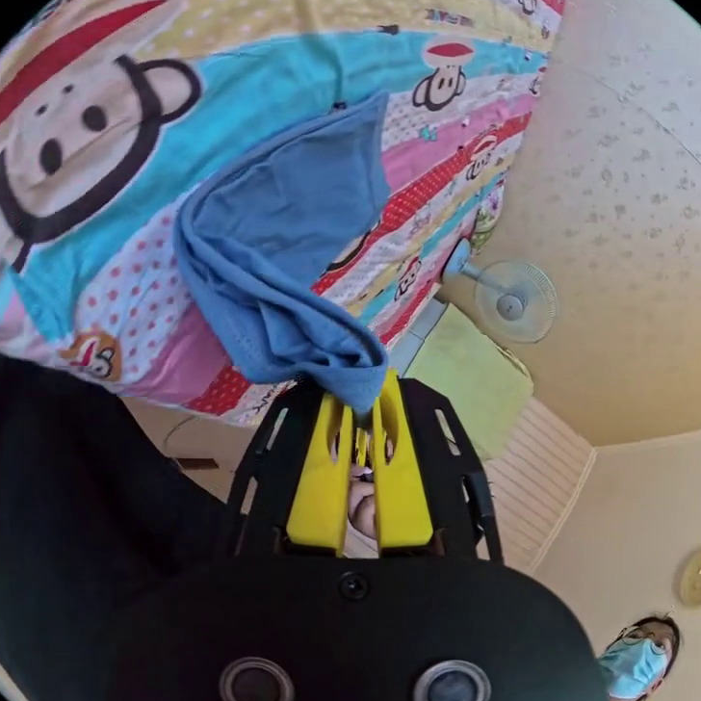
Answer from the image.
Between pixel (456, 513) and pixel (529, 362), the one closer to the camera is pixel (456, 513).
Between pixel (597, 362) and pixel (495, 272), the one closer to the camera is pixel (495, 272).
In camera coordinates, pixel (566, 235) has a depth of 1038 mm.
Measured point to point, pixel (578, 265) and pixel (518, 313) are 508 mm apart.
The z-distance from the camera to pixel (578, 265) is 1095 mm.
